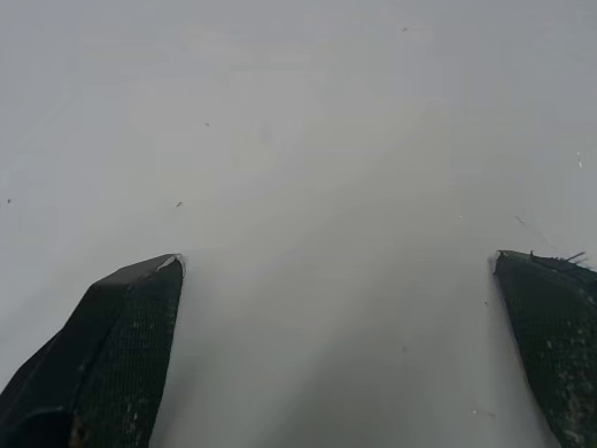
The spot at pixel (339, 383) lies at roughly 9.1 centimeters from the camera.
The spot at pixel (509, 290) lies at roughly 9.6 centimeters from the camera.
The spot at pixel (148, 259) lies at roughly 10.8 centimeters from the camera.
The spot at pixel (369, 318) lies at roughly 9.8 centimeters from the camera.
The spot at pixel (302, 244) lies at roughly 10.8 centimeters from the camera.
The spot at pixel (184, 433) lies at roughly 8.6 centimeters from the camera.
